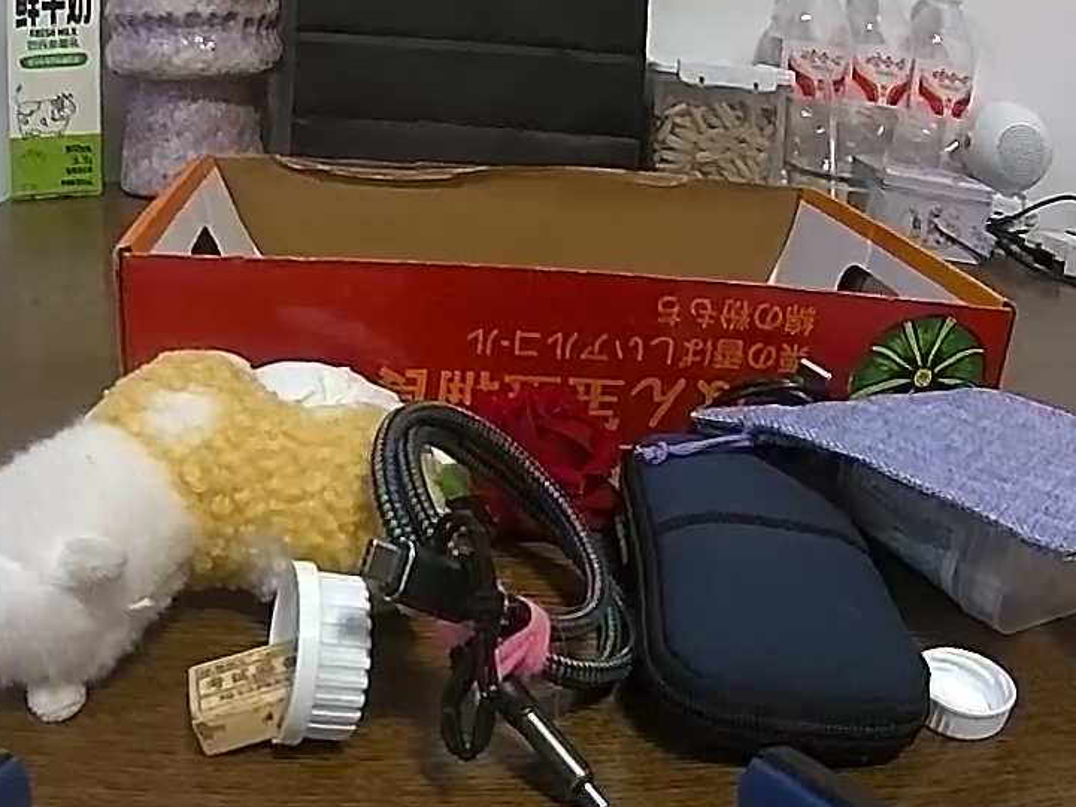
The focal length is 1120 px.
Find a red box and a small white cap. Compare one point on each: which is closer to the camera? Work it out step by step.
Red box: pixel (449, 282), depth ≈ 35.7 cm
Small white cap: pixel (317, 606), depth ≈ 23.4 cm
Compare the depths: 23.4 < 35.7
Answer: small white cap
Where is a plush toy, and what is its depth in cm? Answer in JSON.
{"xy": [191, 478], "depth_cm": 27.5}
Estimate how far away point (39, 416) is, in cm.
41.7
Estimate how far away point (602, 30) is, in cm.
74.2
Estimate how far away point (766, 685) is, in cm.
23.7
